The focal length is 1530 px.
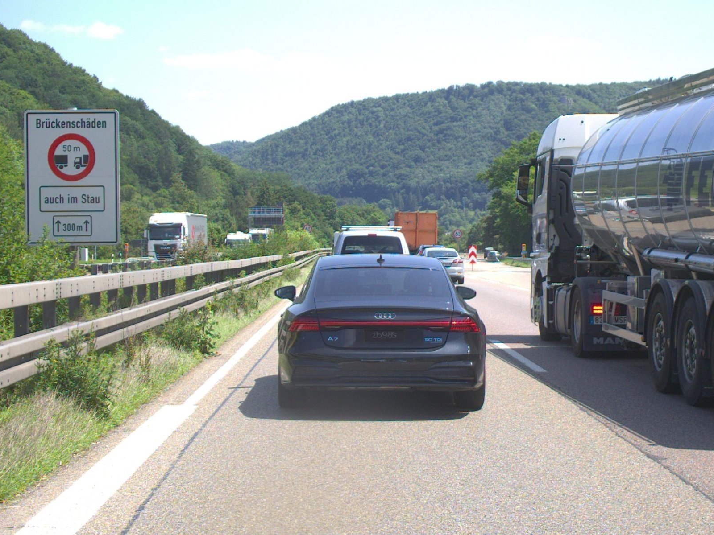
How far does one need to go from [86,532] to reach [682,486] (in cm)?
388

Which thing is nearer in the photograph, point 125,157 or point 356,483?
point 356,483

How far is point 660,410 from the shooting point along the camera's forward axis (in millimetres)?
14242

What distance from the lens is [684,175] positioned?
15638 mm

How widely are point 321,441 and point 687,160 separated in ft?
19.2

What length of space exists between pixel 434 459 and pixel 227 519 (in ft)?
9.24

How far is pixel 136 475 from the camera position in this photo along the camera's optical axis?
32.9ft

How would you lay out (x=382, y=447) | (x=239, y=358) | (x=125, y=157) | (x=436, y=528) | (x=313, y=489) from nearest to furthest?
(x=436, y=528), (x=313, y=489), (x=382, y=447), (x=239, y=358), (x=125, y=157)

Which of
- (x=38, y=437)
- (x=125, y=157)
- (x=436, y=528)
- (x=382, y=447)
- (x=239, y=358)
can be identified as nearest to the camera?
(x=436, y=528)

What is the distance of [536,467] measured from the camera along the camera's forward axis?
34.6 ft

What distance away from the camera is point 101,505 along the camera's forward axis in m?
8.90

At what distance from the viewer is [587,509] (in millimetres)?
8792

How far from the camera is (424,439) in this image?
12003mm

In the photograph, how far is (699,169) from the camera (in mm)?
15074

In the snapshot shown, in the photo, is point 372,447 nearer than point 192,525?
No

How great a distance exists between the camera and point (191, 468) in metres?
10.3

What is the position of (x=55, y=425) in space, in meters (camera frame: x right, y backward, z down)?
(-2.13, -10.82, 1.11)

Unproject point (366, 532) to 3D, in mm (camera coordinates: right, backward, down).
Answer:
(49, -8156, 1405)

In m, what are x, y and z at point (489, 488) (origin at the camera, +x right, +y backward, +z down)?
(0.83, -9.60, 1.38)

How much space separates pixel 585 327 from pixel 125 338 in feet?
23.6

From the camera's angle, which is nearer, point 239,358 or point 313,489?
point 313,489

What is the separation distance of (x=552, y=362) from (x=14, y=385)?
1009 cm

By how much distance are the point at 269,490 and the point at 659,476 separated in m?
2.67
